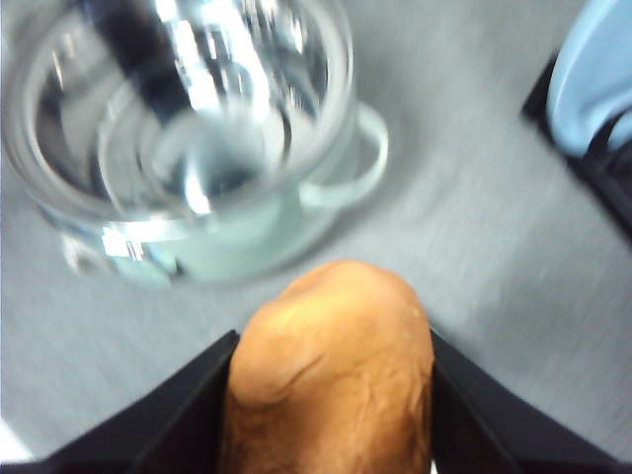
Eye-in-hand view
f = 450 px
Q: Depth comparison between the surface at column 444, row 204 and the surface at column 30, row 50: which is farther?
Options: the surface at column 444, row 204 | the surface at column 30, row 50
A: the surface at column 444, row 204
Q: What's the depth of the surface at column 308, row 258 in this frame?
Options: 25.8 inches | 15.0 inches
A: 15.0 inches
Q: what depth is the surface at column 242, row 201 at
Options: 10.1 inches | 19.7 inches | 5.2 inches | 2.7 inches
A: 10.1 inches
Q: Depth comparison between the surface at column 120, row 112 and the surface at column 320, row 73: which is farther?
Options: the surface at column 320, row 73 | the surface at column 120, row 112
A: the surface at column 120, row 112
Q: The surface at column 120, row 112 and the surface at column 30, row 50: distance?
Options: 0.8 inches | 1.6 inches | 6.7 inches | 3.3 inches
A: 3.3 inches
